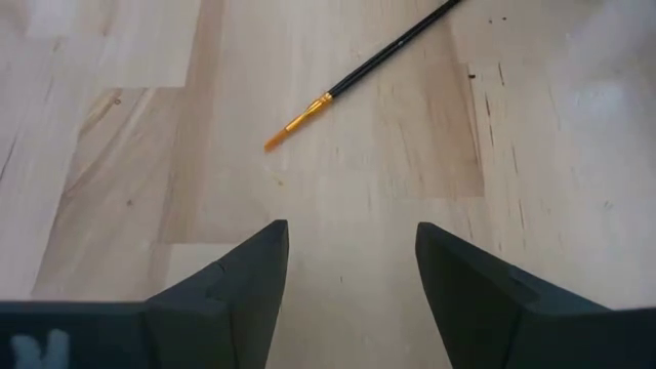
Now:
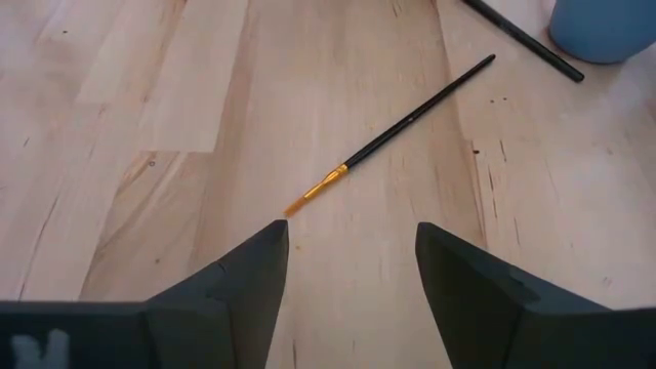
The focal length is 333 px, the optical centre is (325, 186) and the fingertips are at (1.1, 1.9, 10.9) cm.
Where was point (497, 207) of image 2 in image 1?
[494, 134]
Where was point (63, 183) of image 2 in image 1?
[20, 126]
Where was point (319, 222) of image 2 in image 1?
[302, 157]
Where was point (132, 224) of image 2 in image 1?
[100, 165]
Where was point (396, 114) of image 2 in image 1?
[384, 38]
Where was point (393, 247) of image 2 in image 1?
[382, 180]
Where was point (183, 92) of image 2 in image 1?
[148, 24]
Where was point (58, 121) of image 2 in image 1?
[8, 56]
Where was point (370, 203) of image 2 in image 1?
[357, 133]
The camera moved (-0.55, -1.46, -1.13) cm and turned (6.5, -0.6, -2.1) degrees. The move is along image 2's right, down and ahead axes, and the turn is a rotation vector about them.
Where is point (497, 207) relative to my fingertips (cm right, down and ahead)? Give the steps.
Match in image 1: (494, 134)
Lens distortion: small
With the camera's turn undone = (494, 134) rotated by (-6.5, 0.6, 2.1) degrees = (498, 178)
Disparity in y = 178 - 207 = -29 px
Pixels from centre = 178 - 186 = -8 px
Depth = (focal length * move down - pixels from centre * move ahead) / disparity = (333 * (-1.46) - (-8) * (-1.13)) / (-29) = (-486.18 - 9.04) / (-29) = -495.22 / (-29) = 17.1 cm
Right of the camera = (x - centre x) * depth / focal length = (497 - 325) * 17.1 / 333 = 8.8 cm
Down from the camera = (y - centre y) * depth / focal length = (207 - 186) * 17.1 / 333 = 1.1 cm
From the fingertips = (right, down, depth) - fingertips = (8.8, 1.1, 17.1) - (1.1, 1.9, 10.9) = (7.7, -0.8, 6.2) cm
Would closing now pinch that exact spot? no
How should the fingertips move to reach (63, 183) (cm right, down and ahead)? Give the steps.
Match in image 1: (20, 126)
Lens distortion: small
With the camera's turn undone = (20, 126) rotated by (-6.5, 0.6, 2.1) degrees = (33, 154)
Disparity in x = 33 - 63 = -30 px
Pixels from centre = 33 - 325 = -292 px
Depth = (focal length * move right - pixels from centre * move ahead) / disparity = (333 * (-0.55) - (-292) * (-1.13)) / (-30) = (-183.15 - 329.96) / (-30) = -513.11 / (-30) = 17.1 cm
Right of the camera: about -13.7 cm
Down from the camera: about -0.1 cm
From the fingertips = (right, down, depth) - fingertips = (-13.7, -0.1, 17.1) - (1.1, 1.9, 10.9) = (-14.8, -2.0, 6.2) cm
Would closing now pinch that exact spot? no
